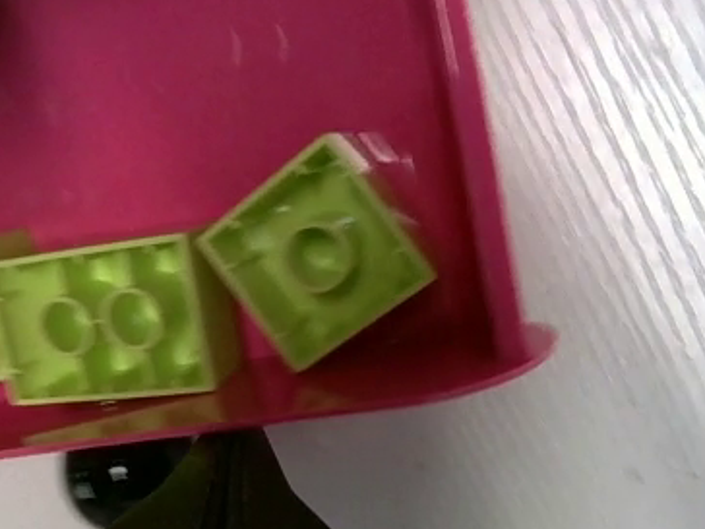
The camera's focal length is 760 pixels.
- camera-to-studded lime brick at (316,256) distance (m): 0.138
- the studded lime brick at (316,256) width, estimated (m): 0.032
